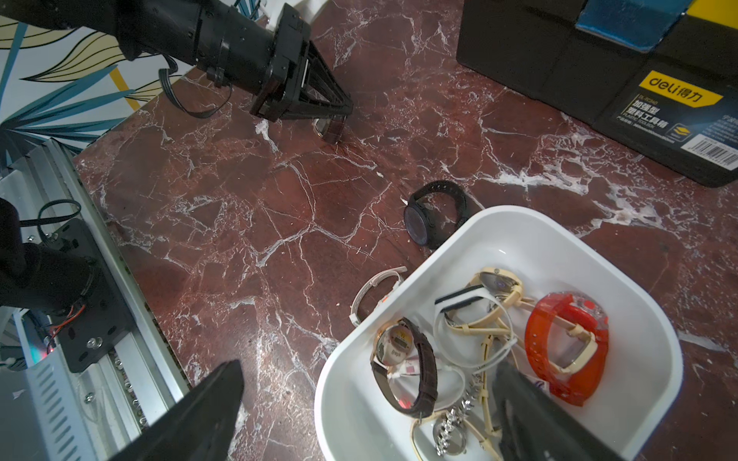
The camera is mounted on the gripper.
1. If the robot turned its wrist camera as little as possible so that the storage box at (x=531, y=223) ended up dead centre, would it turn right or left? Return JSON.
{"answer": "right"}
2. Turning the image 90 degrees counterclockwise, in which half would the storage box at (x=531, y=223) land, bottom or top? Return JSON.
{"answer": "top"}
